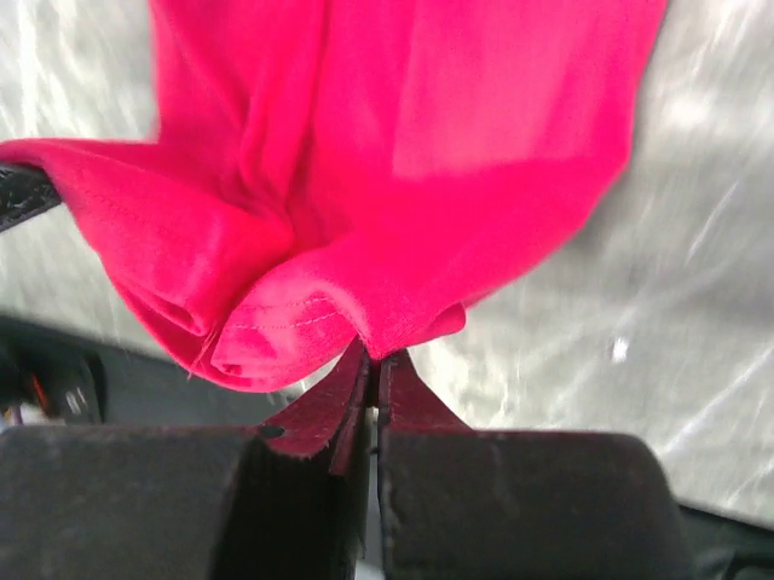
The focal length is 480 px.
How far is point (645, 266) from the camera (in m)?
0.200
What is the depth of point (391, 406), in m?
0.088
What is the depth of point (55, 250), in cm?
33.0
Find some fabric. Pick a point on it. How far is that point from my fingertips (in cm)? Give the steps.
Where the fingertips would meet: at (379, 346), depth: about 14.9 cm
Fabric: at (358, 166), depth: about 21.9 cm
Ahead = object depth - fingertip depth = 21.9 - 14.9 = 7.0 cm
Right of the fingertips: about -1.2 cm
Down from the fingertips: about -7.4 cm
Distance = sqrt(ahead^2 + right^2 + down^2) = sqrt(7.0^2 + (-1.2)^2 + (-7.4)^2) = 10.3 cm
